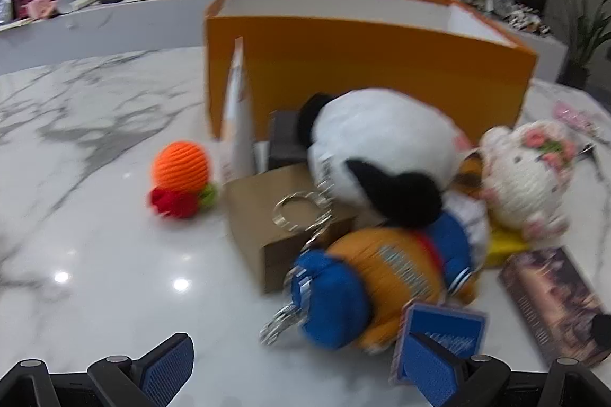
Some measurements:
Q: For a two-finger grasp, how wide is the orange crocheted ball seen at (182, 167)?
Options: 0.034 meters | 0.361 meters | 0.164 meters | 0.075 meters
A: 0.034 meters
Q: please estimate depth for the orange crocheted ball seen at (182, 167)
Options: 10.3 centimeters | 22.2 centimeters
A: 22.2 centimeters
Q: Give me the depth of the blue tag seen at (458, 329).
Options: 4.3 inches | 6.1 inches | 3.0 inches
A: 6.1 inches
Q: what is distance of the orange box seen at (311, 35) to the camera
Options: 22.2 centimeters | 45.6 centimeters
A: 22.2 centimeters
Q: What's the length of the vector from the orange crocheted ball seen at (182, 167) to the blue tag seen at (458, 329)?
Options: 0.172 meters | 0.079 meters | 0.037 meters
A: 0.172 meters
